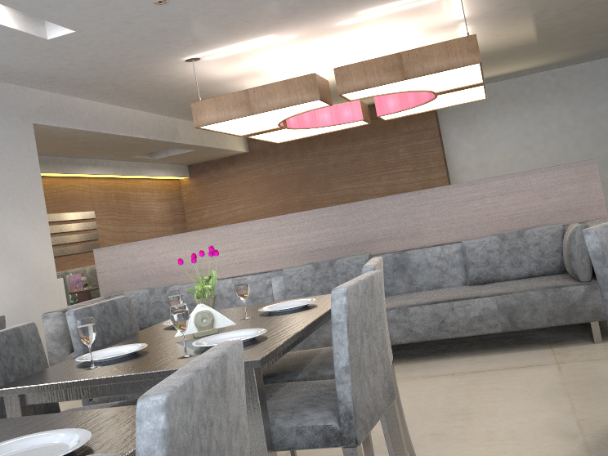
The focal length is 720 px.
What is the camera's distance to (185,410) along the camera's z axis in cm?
94

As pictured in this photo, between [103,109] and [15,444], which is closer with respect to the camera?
[15,444]

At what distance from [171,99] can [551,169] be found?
14.4 feet

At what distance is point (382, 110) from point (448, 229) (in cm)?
298

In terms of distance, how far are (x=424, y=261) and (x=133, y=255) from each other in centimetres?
228

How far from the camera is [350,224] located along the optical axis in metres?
5.20

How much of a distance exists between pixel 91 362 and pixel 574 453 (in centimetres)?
166

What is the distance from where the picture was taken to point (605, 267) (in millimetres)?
2281

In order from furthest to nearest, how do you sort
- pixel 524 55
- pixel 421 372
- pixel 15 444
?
pixel 524 55
pixel 421 372
pixel 15 444

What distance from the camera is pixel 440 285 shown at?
15.9 feet

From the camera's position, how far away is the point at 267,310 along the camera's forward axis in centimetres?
265

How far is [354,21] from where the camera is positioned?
5.97 m

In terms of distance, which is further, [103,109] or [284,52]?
[103,109]

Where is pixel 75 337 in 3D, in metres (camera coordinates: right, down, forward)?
(-0.84, 0.40, 2.65)

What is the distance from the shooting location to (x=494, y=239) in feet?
15.4

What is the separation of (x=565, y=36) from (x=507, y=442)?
6.71m

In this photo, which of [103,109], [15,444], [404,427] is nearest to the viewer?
[15,444]

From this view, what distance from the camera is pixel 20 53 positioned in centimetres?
510

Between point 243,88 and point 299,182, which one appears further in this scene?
point 299,182

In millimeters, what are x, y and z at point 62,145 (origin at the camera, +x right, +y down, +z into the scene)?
(-2585, -877, 7570)

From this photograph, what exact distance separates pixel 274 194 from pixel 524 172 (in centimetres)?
686

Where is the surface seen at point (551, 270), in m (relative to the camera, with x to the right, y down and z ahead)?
(1.51, 0.26, 4.55)

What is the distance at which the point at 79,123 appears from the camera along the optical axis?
6.81 metres
